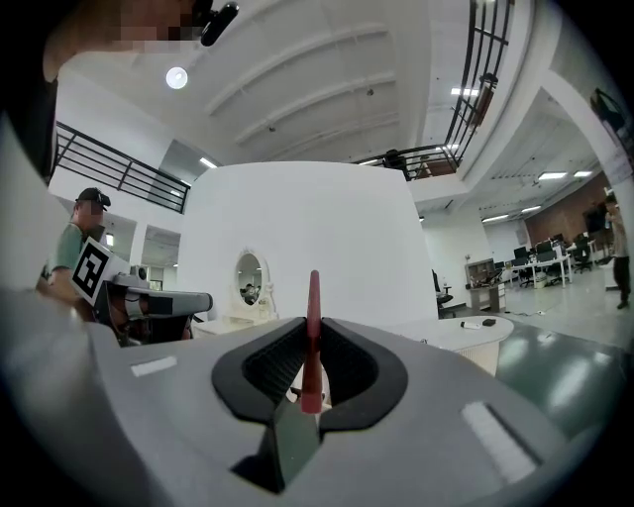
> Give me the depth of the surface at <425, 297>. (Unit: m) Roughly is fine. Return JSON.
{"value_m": 0.97}
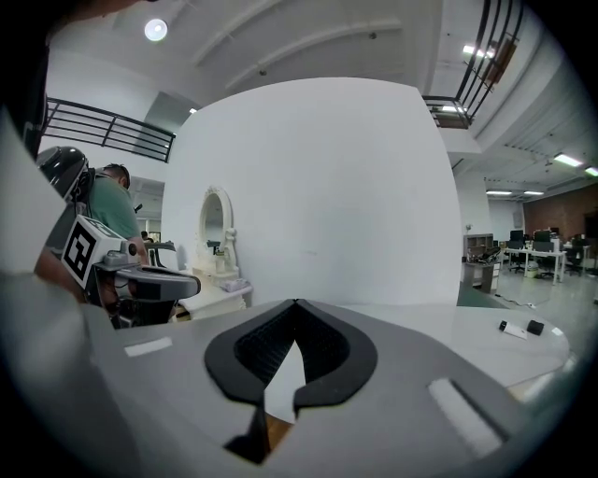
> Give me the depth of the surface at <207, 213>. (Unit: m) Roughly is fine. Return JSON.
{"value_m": 1.30}
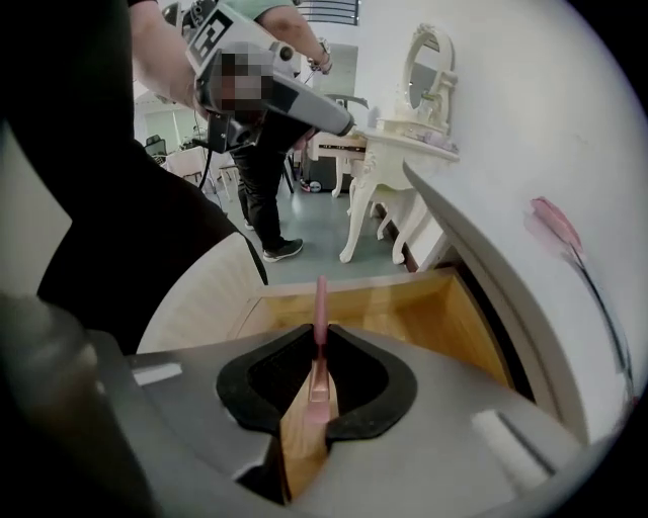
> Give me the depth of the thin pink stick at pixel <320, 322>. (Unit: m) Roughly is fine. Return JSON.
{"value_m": 0.11}
